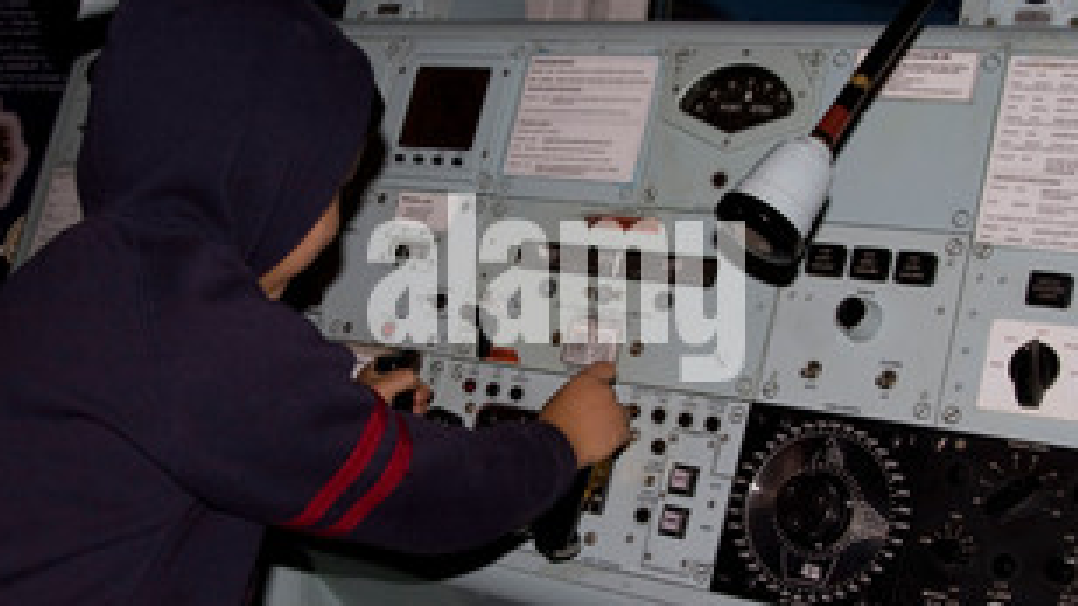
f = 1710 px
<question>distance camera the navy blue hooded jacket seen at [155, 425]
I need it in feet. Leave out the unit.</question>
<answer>3.8</answer>
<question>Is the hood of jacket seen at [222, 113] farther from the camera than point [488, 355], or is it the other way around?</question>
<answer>point [488, 355]</answer>
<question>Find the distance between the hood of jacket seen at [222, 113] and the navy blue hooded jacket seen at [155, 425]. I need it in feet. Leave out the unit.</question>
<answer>0.7</answer>
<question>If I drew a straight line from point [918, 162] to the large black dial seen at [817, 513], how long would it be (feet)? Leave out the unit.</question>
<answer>1.0</answer>
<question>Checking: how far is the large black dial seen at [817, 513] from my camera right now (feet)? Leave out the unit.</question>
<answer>4.5</answer>
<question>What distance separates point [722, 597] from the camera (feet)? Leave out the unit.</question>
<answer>4.6</answer>
